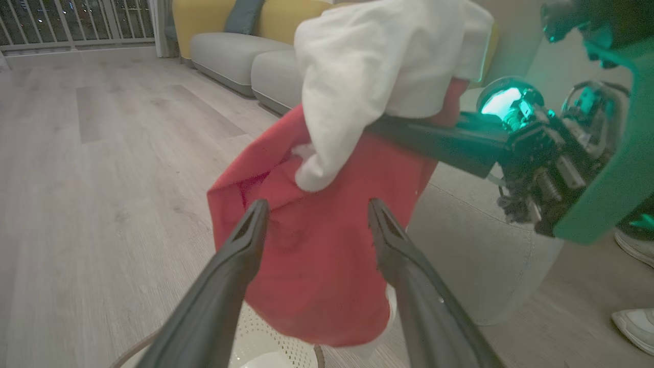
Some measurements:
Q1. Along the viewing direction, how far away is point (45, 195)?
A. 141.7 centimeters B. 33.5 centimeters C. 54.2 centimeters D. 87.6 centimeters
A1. D

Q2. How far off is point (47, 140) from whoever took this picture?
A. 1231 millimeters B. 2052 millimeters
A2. A

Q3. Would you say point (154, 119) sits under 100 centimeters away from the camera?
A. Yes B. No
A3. B

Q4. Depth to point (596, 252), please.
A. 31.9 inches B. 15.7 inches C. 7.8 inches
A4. A

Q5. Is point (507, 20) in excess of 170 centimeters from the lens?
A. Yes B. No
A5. B

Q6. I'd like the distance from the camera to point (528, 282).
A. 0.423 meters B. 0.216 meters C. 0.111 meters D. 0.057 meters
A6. A

